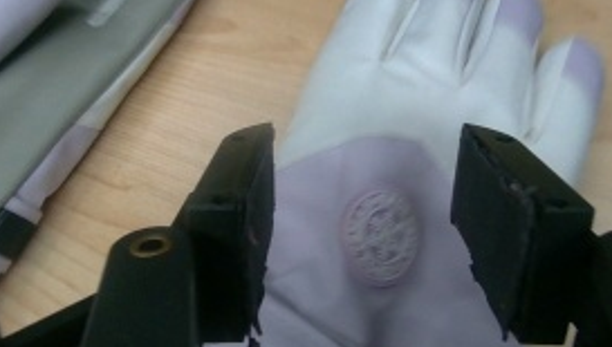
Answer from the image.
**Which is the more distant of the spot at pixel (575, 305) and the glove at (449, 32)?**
The glove at (449, 32).

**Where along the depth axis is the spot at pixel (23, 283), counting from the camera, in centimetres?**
19.7 centimetres.

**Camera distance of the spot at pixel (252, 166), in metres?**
0.085 metres.

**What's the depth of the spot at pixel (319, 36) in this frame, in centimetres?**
23.5 centimetres.

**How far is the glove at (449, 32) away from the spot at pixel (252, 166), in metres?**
0.131 metres.

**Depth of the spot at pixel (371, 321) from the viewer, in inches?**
5.2 inches.

